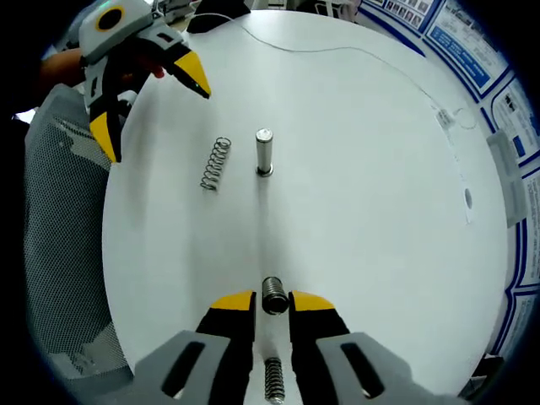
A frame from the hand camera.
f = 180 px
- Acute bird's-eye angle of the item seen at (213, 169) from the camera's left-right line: 78 deg
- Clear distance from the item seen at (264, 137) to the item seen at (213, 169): 3.4 centimetres
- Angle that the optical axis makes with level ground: 76 deg
